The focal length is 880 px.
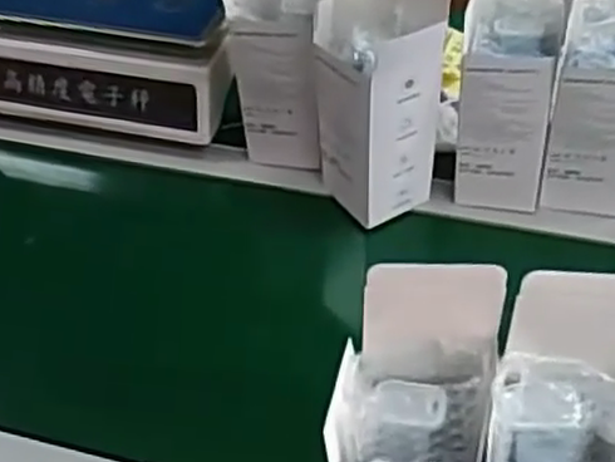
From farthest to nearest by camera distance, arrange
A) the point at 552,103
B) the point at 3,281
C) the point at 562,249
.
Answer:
the point at 3,281 → the point at 562,249 → the point at 552,103

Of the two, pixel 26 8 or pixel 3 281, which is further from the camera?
pixel 3 281

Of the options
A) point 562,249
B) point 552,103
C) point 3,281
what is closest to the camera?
point 552,103

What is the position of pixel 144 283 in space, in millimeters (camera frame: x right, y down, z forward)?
(-230, 74, 1237)

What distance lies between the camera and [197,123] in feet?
2.723

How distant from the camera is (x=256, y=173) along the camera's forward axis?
86.1 centimetres

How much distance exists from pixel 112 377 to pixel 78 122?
481mm

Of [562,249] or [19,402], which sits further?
[19,402]

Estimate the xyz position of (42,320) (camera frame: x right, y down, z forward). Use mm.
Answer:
(-361, 122, 1184)

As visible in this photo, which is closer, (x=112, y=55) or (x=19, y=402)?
(x=112, y=55)

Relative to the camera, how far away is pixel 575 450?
45.3 centimetres

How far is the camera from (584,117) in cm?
70.5

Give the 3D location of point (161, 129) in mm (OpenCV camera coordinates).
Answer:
(-142, -98, 846)

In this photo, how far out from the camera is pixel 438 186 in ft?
2.588

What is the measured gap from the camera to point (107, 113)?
0.849 m

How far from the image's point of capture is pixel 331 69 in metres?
0.707

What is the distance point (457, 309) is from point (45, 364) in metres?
0.873

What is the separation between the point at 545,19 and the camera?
0.684 meters

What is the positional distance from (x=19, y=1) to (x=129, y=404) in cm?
60.2

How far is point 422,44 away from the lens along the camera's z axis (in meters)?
0.678

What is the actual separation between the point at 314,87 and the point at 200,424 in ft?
2.219

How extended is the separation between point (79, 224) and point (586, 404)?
2.880 ft

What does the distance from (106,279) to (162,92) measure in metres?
0.461
